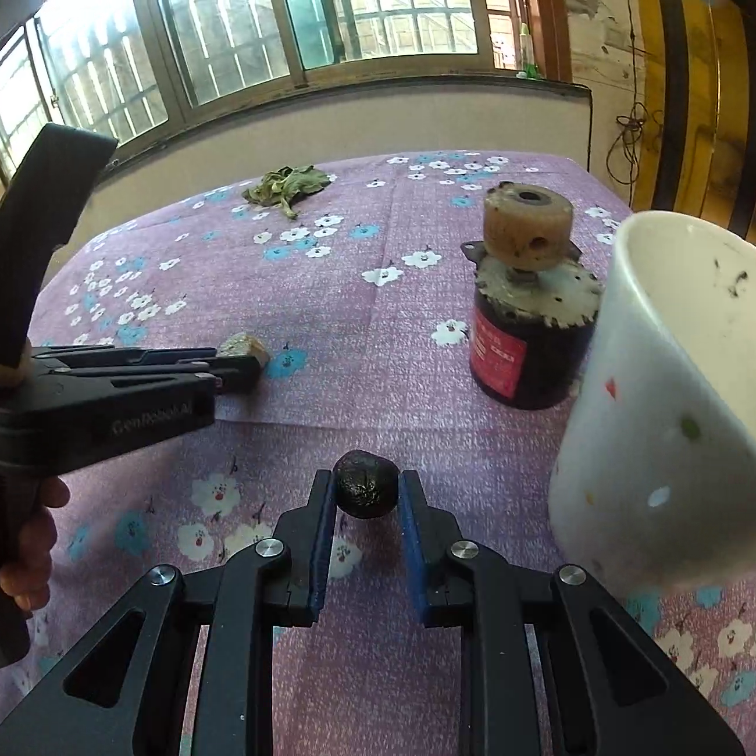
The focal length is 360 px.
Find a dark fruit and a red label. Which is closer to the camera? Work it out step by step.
Dark fruit: at (366, 478), depth ≈ 11.8 cm
Red label: at (496, 360), depth ≈ 14.3 cm
Compare the depths: 11.8 < 14.3
Answer: dark fruit
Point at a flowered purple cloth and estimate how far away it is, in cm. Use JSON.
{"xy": [357, 292], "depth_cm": 23.0}
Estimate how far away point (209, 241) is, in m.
0.35
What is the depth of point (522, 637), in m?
0.05
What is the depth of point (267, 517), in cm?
14.2
